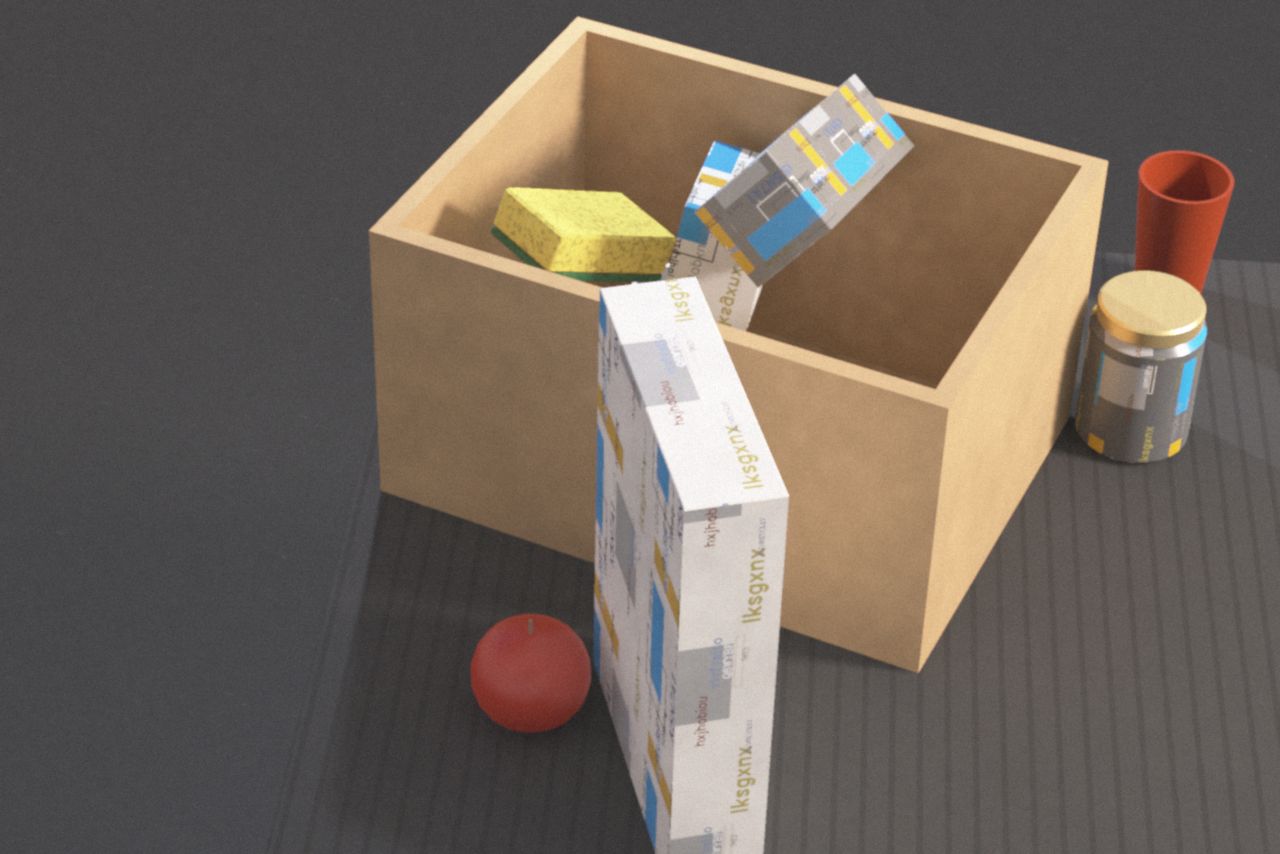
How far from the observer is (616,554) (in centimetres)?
173.5

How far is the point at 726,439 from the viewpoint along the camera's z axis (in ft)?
5.154

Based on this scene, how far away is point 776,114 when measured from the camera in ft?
6.633

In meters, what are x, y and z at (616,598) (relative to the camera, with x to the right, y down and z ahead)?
(-0.014, 0.105, 1.755)

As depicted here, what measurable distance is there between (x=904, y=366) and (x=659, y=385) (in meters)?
0.528

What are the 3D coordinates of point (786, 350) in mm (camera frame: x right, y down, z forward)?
(90, -47, 1767)

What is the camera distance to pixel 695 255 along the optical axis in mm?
1930

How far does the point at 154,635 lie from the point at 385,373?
37.13 inches

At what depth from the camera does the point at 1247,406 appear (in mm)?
2089

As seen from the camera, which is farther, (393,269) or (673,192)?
(673,192)

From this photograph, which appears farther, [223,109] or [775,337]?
[223,109]

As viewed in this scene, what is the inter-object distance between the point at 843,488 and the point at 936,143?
0.301m

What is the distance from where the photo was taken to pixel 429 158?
343.9 centimetres

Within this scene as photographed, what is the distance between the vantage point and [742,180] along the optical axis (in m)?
1.830

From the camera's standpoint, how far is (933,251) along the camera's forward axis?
2.029m

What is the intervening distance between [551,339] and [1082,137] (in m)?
1.795

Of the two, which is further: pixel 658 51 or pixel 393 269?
pixel 658 51

